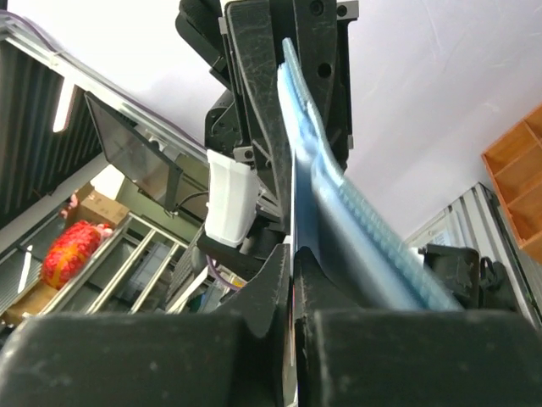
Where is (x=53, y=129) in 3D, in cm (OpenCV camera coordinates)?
(-216.1, -73.9, 381.7)

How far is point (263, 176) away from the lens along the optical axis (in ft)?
0.746

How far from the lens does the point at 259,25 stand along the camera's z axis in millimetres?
187

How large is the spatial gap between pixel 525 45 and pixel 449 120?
0.515 feet

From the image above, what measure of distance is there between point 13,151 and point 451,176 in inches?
152.25

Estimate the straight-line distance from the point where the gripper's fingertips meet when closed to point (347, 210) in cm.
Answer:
5.5

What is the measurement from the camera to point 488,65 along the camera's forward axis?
569 mm

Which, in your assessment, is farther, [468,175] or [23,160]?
[23,160]

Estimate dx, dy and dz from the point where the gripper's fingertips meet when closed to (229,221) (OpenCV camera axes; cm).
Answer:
(-6.0, 0.4, 33.0)

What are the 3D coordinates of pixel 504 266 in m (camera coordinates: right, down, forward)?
(0.350, 0.095, 0.520)

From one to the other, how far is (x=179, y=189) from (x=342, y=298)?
66.3 cm

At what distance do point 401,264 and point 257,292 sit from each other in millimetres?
36

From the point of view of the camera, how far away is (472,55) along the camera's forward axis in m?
0.567

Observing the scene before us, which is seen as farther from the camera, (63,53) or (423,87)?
(63,53)

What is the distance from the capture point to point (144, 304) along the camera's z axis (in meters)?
3.975

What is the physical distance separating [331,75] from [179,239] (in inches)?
178.71

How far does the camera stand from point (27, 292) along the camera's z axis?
3.479m

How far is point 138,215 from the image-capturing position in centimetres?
444.0

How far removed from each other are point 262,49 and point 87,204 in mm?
4451

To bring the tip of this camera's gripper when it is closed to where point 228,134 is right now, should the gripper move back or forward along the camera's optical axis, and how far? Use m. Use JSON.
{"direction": "forward", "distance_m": 0.197}

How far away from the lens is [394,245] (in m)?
0.087

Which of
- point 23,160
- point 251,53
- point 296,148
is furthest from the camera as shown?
point 23,160

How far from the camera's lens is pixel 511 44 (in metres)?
0.543

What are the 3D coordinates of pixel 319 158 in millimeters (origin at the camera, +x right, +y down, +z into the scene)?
(15, -14, 111)

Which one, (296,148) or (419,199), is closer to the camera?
(296,148)

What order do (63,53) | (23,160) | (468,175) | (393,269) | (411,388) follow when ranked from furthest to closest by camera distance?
(23,160) > (63,53) > (468,175) > (393,269) > (411,388)

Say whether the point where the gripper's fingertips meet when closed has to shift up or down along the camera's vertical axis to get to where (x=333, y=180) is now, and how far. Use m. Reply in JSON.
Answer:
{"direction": "up", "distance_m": 0.027}
